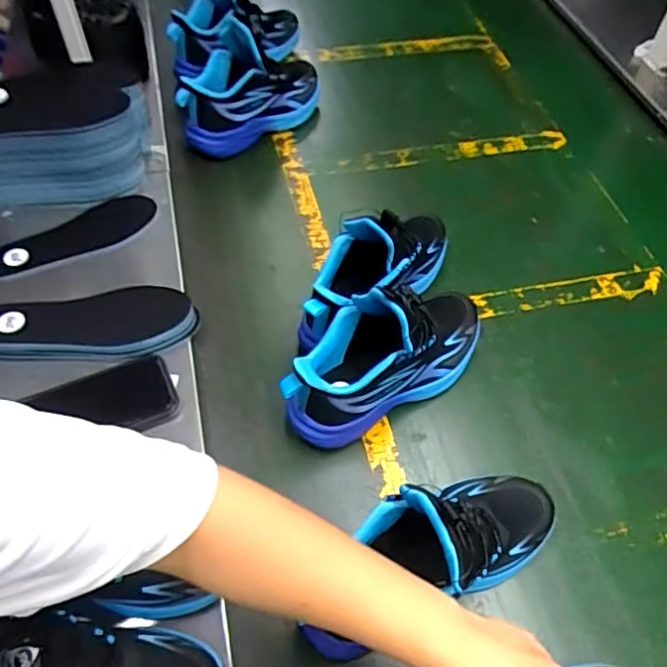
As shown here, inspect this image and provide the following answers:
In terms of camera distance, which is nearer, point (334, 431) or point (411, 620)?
point (411, 620)

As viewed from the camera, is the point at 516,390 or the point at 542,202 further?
the point at 542,202

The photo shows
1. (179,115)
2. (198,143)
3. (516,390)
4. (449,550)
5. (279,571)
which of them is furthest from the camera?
(179,115)

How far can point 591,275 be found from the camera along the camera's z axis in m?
0.742

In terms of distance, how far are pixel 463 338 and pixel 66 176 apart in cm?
52.5

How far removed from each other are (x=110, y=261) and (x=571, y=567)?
795mm

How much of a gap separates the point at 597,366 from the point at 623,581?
0.793 feet

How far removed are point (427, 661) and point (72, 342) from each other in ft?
1.523

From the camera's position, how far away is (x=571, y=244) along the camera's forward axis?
0.776 meters

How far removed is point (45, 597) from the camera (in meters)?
0.268

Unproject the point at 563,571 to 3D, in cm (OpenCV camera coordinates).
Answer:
(21.6, 22.4, 52.1)

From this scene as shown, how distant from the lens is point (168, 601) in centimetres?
44.4

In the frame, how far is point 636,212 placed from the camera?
826mm

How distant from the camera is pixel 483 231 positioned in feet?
2.595

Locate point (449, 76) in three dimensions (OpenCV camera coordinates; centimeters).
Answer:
(20.4, -45.0, 103.0)

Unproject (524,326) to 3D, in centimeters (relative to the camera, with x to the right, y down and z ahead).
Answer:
(23.4, -0.8, 69.6)

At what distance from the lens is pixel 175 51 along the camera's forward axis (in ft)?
2.978

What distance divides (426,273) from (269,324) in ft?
0.652

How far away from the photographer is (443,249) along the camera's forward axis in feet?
2.328

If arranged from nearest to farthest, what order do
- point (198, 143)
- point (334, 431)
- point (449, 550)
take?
point (449, 550) < point (334, 431) < point (198, 143)

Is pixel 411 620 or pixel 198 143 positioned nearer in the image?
pixel 411 620

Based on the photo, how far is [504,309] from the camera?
2.321ft

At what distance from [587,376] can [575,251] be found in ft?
0.656
